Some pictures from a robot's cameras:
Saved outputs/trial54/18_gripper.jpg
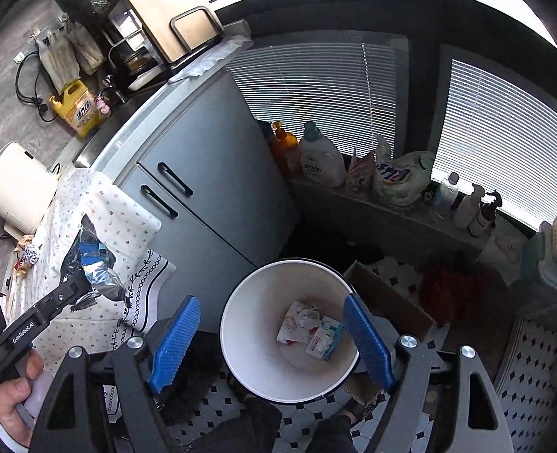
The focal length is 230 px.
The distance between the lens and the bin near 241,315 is 41.0 centimetres.
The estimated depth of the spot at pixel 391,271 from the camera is 95.5 centimetres.
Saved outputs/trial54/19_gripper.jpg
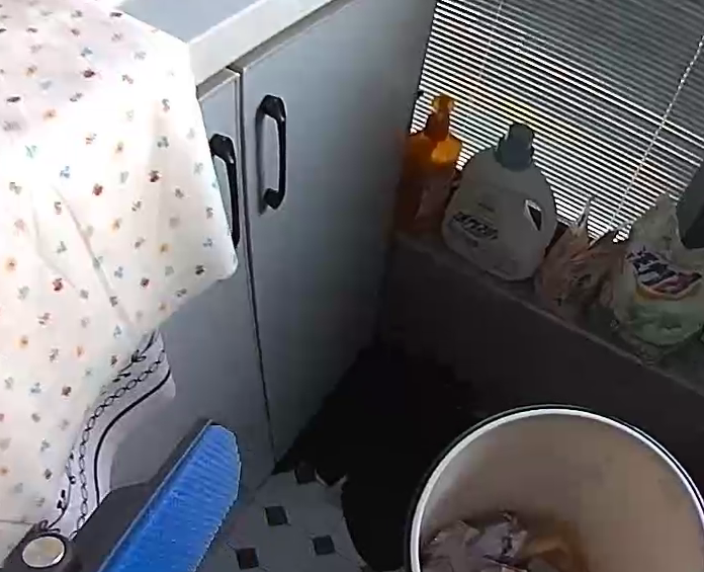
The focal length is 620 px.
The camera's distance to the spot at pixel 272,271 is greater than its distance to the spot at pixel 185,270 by 23.9 centimetres.
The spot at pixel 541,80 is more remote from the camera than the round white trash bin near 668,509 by 36.1 centimetres.
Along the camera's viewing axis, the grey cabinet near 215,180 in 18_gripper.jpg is 59.3 centimetres out.
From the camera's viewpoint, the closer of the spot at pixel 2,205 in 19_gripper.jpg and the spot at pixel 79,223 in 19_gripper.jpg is the spot at pixel 2,205 in 19_gripper.jpg.
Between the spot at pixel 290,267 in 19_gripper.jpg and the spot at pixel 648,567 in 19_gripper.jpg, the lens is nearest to the spot at pixel 648,567 in 19_gripper.jpg.
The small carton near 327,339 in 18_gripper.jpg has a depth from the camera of 49.0 centimetres.
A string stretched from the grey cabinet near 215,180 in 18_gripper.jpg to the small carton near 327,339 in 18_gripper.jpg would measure 49.5 centimetres.
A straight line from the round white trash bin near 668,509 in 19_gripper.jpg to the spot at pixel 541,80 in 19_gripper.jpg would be 60.3 centimetres long.
